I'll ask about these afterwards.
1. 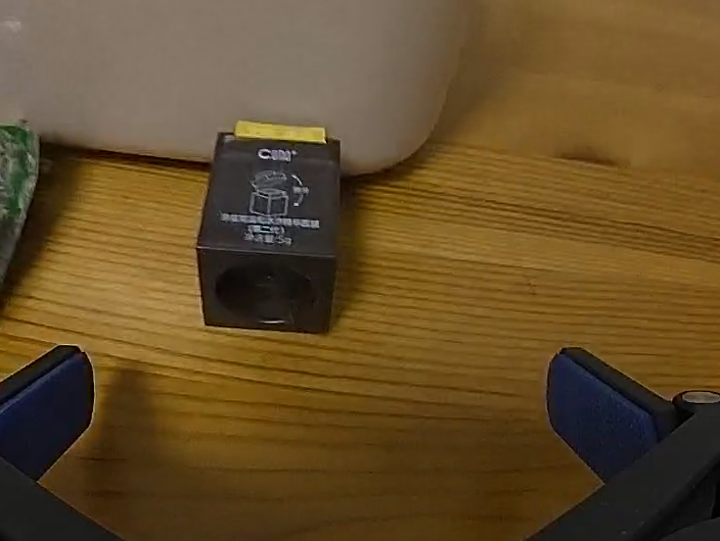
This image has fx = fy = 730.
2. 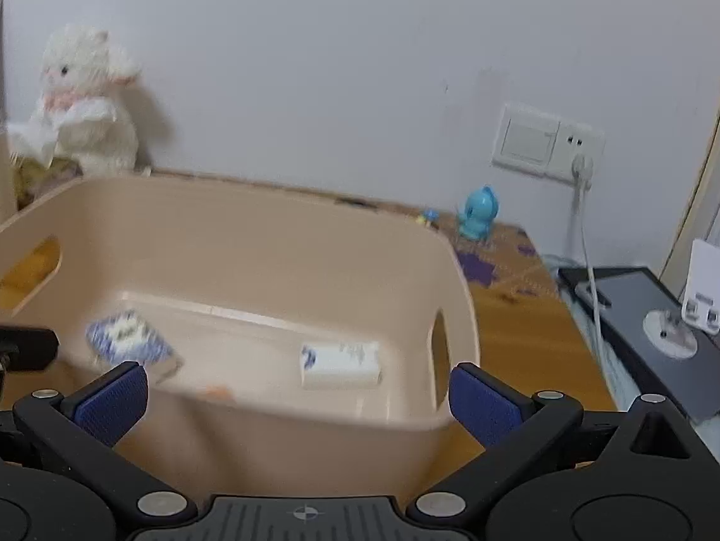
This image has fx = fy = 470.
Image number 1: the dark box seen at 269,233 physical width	1.3 inches
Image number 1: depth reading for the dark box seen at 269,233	6.5 inches
